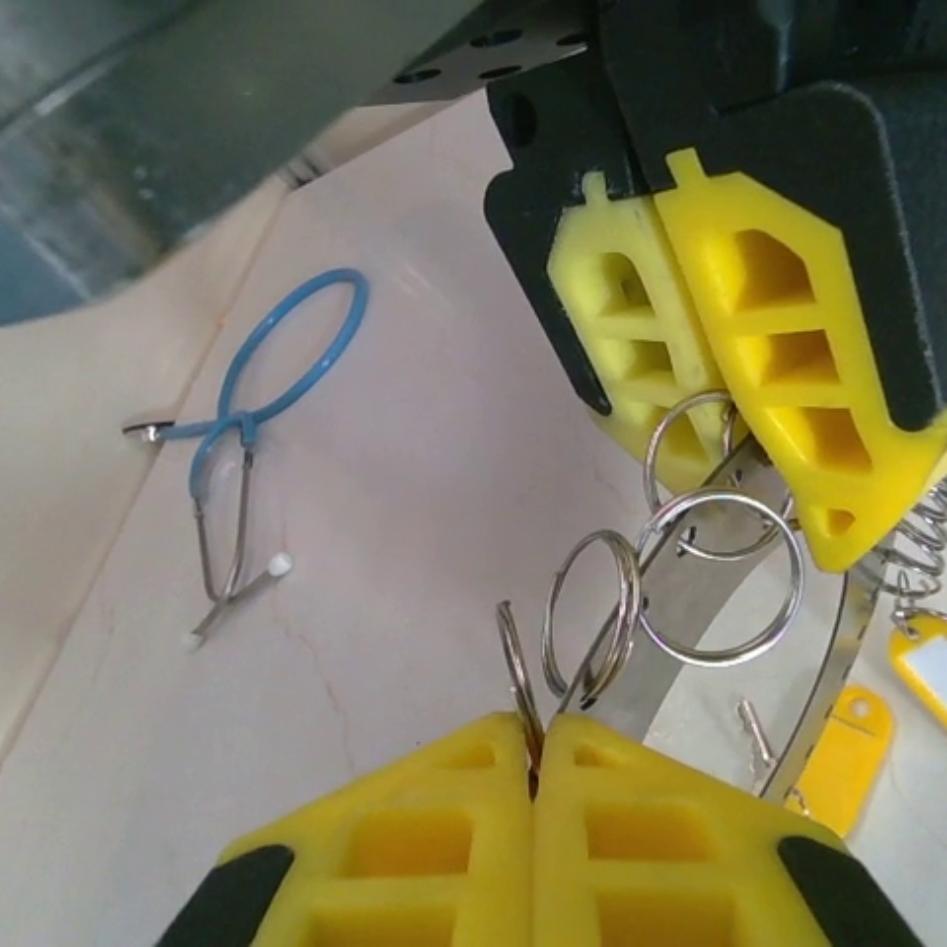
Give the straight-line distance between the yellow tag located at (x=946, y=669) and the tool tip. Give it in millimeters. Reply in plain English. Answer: The yellow tag located at (x=946, y=669) is located 175 millimeters from the end effector's fingertips.
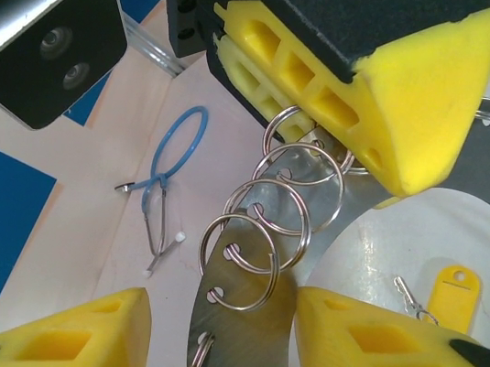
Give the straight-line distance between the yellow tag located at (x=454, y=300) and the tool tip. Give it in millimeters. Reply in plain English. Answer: The yellow tag located at (x=454, y=300) is located 177 millimeters from the end effector's fingertips.
